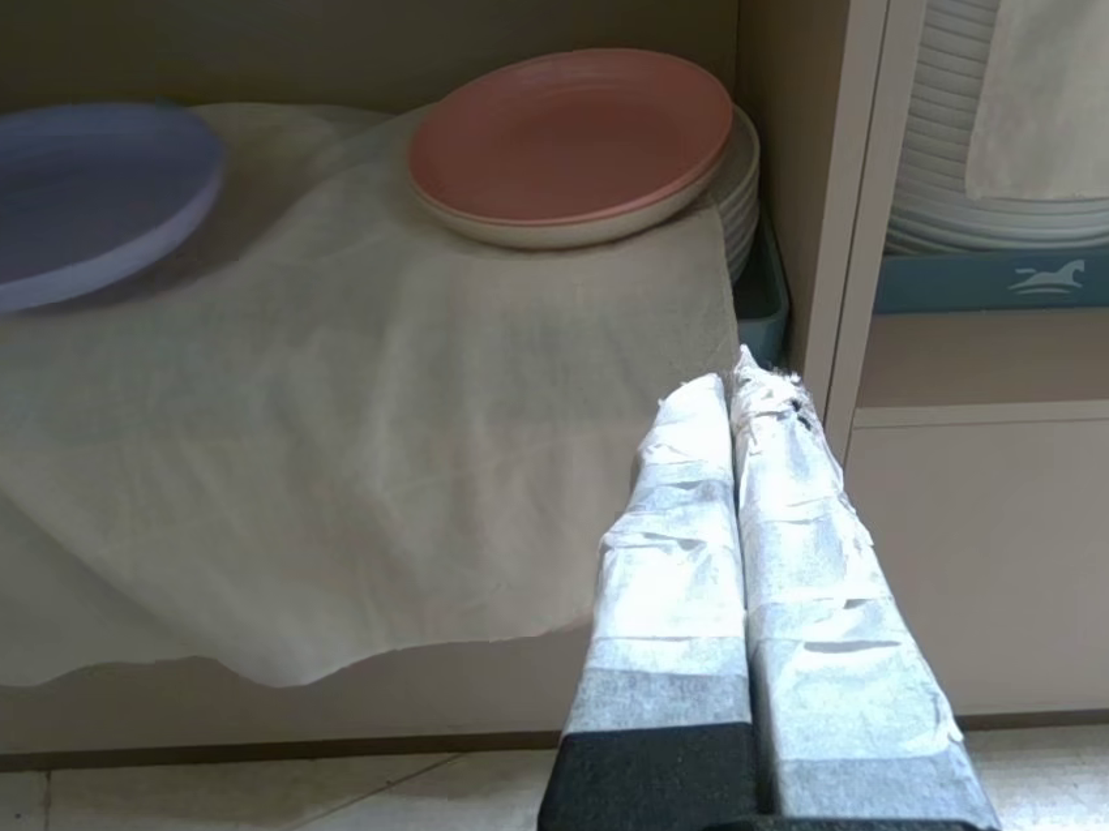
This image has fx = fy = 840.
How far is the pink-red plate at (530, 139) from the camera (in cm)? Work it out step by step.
True size ≈ 19.1 cm
Edge pixels: (413, 143), (730, 133)
Apparent size = √((730 − 413)² + (143 − 133)²) = 317 px
Distance = focal length × true size ÷ apparent size = 840 × 19.1 ÷ 317 = 50.6 cm
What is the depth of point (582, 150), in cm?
51.3
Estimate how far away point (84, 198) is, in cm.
50.2
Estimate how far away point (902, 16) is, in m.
0.321
